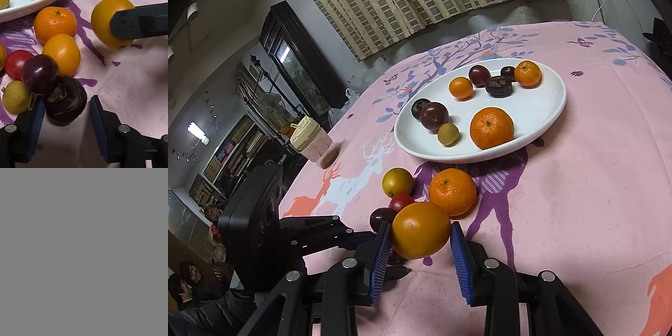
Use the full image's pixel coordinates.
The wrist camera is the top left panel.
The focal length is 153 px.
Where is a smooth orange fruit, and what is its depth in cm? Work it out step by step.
Location: (61, 54)
Endpoints: (50, 37), (77, 70)
Apparent size = sqrt((77 - 50)**2 + (70 - 37)**2) = 43 px
Real size ~ 3.5 cm
Depth = focal length * real size / apparent size = 153 * 3.5 / 43 = 12.5 cm
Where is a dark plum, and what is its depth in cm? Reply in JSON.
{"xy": [39, 74], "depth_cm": 9.4}
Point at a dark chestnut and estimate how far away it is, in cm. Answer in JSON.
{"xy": [66, 110], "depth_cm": 10.2}
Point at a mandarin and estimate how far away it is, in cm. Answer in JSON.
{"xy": [55, 24], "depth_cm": 14.1}
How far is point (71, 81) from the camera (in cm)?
11.5
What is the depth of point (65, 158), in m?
0.10
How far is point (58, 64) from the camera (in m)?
0.12
